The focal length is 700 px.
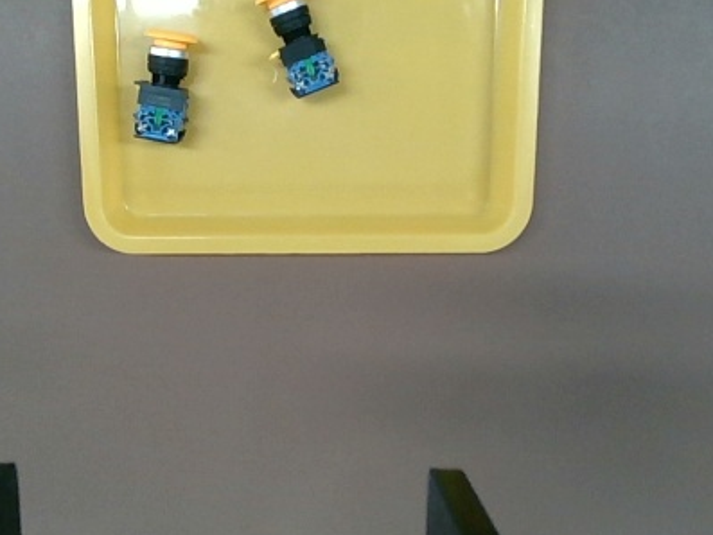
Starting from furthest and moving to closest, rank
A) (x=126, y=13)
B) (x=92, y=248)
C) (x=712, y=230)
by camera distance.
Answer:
(x=712, y=230)
(x=92, y=248)
(x=126, y=13)

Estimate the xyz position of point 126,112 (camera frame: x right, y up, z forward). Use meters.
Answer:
(-0.177, 0.120, 0.515)

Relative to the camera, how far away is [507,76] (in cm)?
52.1

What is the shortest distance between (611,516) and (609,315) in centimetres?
17.5

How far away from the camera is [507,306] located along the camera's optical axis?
57.1 centimetres

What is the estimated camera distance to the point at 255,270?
1.800 ft

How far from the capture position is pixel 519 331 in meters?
0.577

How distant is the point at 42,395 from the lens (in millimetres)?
557

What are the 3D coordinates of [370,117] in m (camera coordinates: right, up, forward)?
(0.010, 0.115, 0.532)

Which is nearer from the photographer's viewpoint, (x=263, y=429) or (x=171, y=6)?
(x=171, y=6)

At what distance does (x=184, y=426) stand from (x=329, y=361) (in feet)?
0.437

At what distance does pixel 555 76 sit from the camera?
53.5 cm

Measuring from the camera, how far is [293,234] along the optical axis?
52.8cm

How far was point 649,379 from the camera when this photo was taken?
1.947 ft

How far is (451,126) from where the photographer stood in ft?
1.766

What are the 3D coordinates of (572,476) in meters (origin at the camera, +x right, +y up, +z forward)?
(0.176, -0.173, 0.608)

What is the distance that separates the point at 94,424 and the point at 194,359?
104 millimetres

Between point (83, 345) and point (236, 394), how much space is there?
0.131 metres

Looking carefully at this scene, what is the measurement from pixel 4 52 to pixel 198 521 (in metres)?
0.415

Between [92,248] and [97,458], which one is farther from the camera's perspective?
[97,458]

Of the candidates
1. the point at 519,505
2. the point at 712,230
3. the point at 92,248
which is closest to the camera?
the point at 92,248

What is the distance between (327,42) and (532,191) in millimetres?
189

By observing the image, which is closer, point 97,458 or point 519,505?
point 97,458
